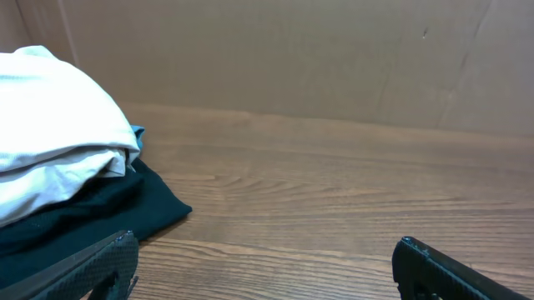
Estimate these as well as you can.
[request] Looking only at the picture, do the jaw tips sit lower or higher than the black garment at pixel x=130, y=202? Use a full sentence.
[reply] The jaw tips are lower in the picture.
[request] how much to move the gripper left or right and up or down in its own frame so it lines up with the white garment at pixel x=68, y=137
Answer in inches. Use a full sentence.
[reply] The sideways and vertical offset from the gripper's axis to the white garment at pixel x=68, y=137 is 7.1 inches to the left and 0.9 inches down.
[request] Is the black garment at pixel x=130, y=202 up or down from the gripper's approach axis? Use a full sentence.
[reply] In the gripper's frame, the vertical direction toward the black garment at pixel x=130, y=202 is down.
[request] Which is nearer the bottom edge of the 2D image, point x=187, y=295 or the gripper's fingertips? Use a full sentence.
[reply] Point x=187, y=295 is closer to the bottom edge than the gripper's fingertips.
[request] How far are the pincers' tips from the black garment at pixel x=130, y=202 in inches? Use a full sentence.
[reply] The gap between the jaw tips and the black garment at pixel x=130, y=202 is about 9.7 inches.
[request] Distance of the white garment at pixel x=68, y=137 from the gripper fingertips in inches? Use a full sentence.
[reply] The gap between the jaw tips and the white garment at pixel x=68, y=137 is about 9.2 inches.
